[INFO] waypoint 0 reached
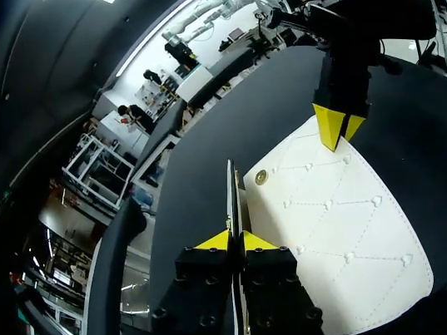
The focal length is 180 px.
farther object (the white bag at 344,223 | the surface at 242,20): the surface at 242,20
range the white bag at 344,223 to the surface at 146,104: 651 cm
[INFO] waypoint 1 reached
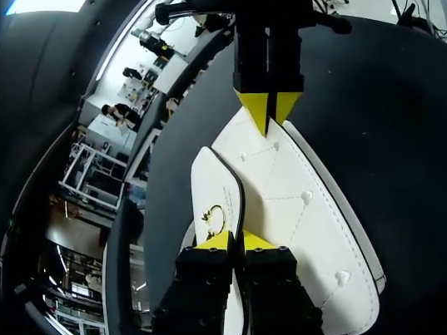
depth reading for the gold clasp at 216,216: 15 cm
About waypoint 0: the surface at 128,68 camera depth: 478 cm
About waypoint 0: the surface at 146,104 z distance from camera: 551 cm
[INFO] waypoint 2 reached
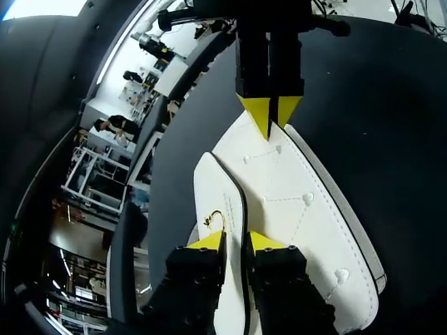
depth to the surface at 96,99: 489 cm
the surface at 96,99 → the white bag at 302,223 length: 724 cm
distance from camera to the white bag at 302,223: 9 cm
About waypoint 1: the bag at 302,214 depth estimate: 10 cm
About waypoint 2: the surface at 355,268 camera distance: 6 cm
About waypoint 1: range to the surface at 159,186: 49 cm
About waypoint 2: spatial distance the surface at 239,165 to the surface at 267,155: 3 cm
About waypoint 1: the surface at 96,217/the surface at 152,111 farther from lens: the surface at 96,217
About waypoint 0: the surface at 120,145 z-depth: 435 cm
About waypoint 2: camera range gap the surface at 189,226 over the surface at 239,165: 13 cm
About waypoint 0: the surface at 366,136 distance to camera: 16 cm
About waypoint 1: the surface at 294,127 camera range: 18 cm
